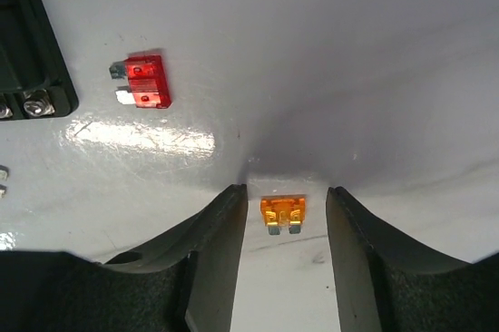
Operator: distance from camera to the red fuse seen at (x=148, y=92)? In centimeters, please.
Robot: 12.6
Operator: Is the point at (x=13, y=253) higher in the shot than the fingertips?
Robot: no
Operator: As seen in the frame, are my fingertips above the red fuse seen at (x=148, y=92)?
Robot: no
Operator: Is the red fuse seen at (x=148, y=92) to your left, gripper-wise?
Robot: yes
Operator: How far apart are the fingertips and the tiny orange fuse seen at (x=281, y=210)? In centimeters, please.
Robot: 0.9
